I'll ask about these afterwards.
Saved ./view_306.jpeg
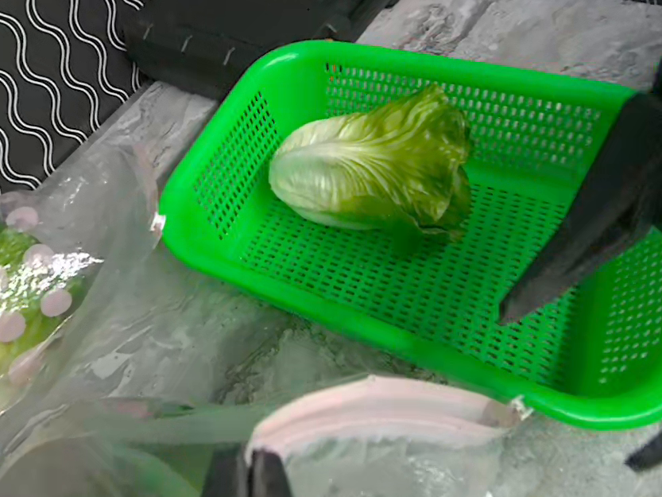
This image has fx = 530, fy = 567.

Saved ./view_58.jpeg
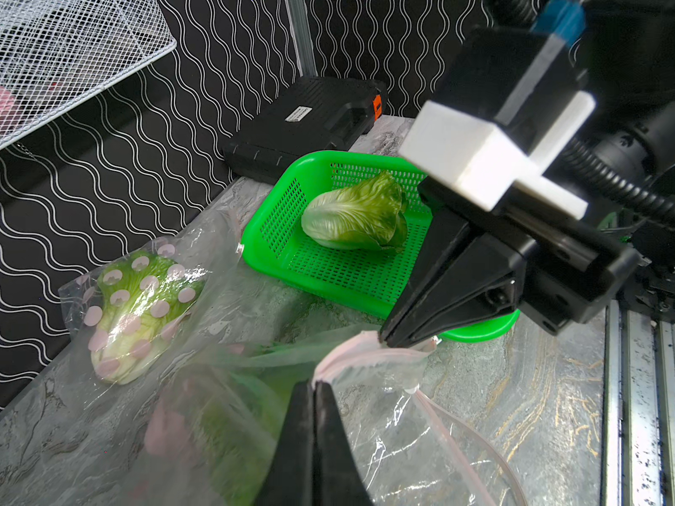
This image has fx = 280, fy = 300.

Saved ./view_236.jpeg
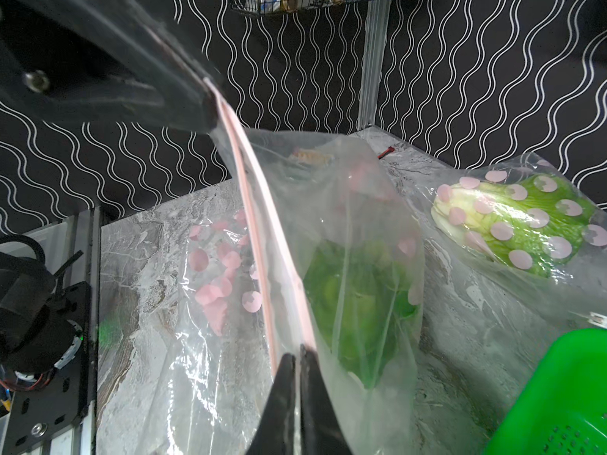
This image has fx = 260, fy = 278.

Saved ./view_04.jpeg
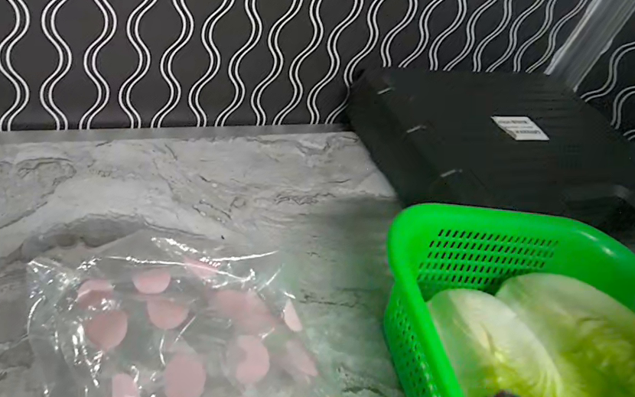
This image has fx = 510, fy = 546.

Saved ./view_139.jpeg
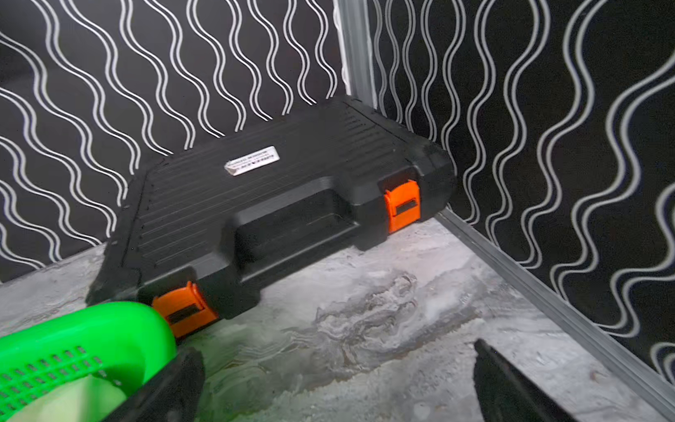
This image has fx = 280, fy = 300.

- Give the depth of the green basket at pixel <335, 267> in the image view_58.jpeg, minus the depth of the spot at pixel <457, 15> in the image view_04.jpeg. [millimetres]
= -200
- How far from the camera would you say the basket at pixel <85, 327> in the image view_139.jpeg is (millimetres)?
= 190
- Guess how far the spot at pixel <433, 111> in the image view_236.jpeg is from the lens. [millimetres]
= 601
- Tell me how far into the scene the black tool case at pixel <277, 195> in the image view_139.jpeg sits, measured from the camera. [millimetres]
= 298
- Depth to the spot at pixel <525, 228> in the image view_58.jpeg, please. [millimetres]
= 147
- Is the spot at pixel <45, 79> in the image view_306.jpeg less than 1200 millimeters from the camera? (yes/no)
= Yes
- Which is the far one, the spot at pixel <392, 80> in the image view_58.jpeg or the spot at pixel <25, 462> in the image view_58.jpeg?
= spot at pixel <392, 80> in the image view_58.jpeg
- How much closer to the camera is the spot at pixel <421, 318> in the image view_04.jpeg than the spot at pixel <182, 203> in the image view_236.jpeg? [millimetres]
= 142
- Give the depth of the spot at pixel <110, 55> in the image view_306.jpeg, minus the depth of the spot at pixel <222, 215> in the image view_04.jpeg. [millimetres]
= 141
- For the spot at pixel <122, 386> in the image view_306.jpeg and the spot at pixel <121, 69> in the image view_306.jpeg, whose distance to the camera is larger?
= spot at pixel <121, 69> in the image view_306.jpeg
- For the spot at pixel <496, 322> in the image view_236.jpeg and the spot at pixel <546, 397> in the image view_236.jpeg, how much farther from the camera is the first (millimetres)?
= 136
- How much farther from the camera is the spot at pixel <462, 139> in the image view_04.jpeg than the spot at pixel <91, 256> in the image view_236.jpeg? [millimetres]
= 176
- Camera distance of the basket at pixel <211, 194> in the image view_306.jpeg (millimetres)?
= 485
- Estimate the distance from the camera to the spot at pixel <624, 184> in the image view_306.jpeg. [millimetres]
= 208
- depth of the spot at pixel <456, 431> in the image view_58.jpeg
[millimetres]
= 344
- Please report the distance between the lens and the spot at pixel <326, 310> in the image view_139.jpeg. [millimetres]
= 275
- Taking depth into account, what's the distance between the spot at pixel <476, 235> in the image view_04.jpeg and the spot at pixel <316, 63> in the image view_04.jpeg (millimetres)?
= 277
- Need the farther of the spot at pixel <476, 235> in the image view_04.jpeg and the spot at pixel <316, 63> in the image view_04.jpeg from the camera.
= spot at pixel <316, 63> in the image view_04.jpeg
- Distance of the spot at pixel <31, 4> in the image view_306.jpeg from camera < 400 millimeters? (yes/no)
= No
